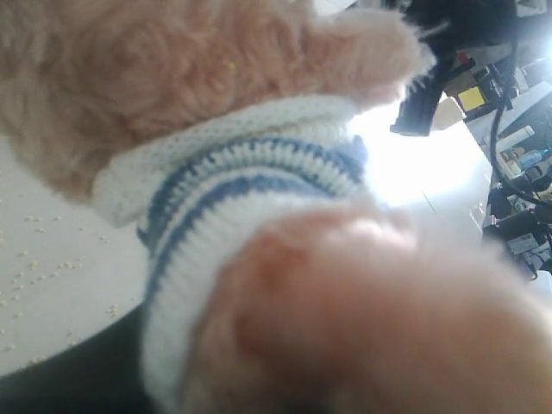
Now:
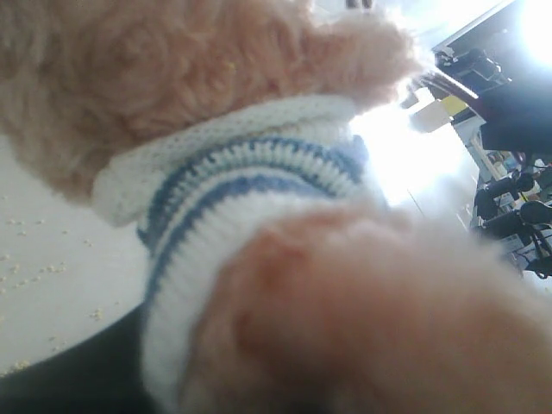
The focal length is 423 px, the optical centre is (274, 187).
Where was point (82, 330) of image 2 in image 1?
[98, 326]
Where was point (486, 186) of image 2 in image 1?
[499, 185]
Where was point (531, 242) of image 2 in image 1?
[546, 242]
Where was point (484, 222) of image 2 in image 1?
[497, 220]
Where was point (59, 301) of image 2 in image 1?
[76, 297]
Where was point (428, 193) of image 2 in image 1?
[440, 192]
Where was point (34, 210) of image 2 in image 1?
[51, 207]
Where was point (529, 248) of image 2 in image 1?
[543, 248]
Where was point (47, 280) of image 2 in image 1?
[63, 276]
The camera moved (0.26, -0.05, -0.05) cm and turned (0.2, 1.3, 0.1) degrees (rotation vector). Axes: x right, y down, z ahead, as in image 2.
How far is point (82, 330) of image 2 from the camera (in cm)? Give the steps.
Same point in image 1: (98, 326)
Lens distortion: small
With the camera's turn undone = (98, 326) rotated by (-0.2, -1.3, -0.1) degrees = (87, 329)
Parallax in x = 87 - 82 = 5 px, too small to triangulate
Depth by eye ~ 23.1 cm
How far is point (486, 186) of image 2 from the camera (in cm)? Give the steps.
Same point in image 1: (499, 185)
Lens distortion: small
With the camera's turn undone = (499, 185) rotated by (-0.2, -1.3, -0.1) degrees = (487, 186)
Parallax in x = 487 - 486 = 1 px, too small to triangulate
Depth by eye ~ 162.7 cm
